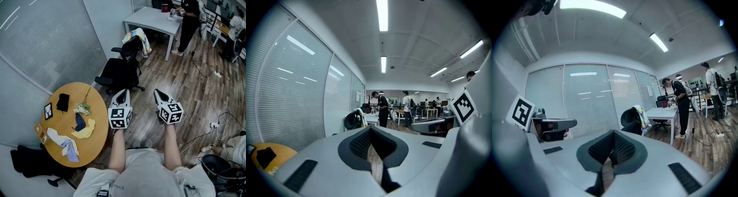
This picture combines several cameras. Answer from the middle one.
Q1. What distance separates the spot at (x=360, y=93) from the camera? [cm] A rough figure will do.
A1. 305 centimeters

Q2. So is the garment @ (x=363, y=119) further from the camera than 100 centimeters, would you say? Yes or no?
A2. No

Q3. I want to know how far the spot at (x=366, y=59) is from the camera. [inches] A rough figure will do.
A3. 108 inches

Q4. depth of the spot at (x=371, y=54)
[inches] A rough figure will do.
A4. 97 inches

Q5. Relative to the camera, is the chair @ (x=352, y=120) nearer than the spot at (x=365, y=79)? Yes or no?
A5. Yes

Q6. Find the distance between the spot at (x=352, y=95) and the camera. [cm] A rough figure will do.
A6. 221 centimeters

